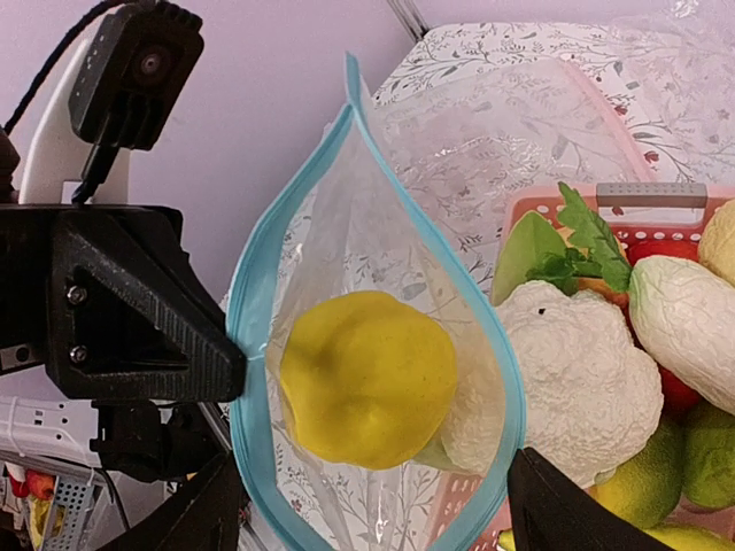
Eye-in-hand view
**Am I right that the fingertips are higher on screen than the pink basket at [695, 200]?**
no

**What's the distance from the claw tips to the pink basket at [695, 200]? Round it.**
25 cm

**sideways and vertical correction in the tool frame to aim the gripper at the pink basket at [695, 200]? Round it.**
21 cm to the right and 5 cm up

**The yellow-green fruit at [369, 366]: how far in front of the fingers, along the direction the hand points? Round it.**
4 cm

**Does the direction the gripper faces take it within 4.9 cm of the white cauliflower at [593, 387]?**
no

